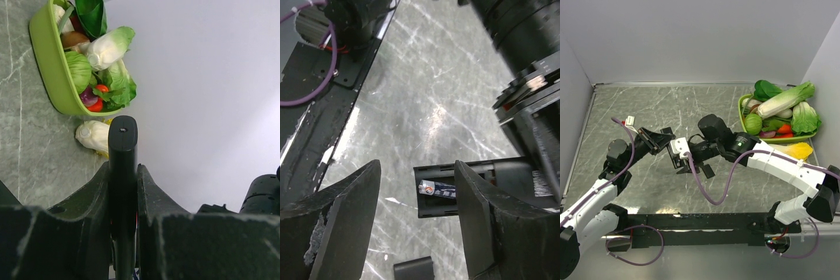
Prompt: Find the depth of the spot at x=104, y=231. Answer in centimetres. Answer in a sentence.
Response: The spot at x=104, y=231 lies at roughly 9.0 centimeters from the camera.

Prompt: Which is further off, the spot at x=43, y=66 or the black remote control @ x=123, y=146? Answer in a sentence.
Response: Seen from the camera, of the spot at x=43, y=66 and the black remote control @ x=123, y=146 the further one is the spot at x=43, y=66.

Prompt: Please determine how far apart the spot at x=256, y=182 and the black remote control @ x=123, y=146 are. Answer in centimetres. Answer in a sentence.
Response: The spot at x=256, y=182 and the black remote control @ x=123, y=146 are 24.7 centimeters apart.

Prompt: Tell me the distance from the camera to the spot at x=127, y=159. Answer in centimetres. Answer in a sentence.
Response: The depth of the spot at x=127, y=159 is 9.8 centimeters.

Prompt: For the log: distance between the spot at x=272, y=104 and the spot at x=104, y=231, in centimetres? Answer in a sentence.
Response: As the crow flies, the spot at x=272, y=104 to the spot at x=104, y=231 is 79.1 centimeters.

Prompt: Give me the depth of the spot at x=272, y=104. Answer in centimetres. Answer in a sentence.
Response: The distance from the camera to the spot at x=272, y=104 is 73.1 centimeters.

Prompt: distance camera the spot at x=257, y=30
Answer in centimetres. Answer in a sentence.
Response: Looking through the camera, the spot at x=257, y=30 is about 72.2 centimeters away.

